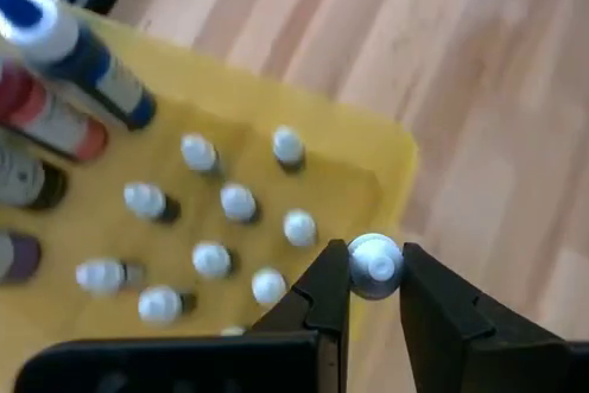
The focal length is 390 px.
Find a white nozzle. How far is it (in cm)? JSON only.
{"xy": [45, 31], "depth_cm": 17.2}
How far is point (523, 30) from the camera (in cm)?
29.2
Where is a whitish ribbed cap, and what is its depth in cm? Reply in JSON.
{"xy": [377, 265], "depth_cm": 9.6}
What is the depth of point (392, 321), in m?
0.24
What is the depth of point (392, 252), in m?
0.10
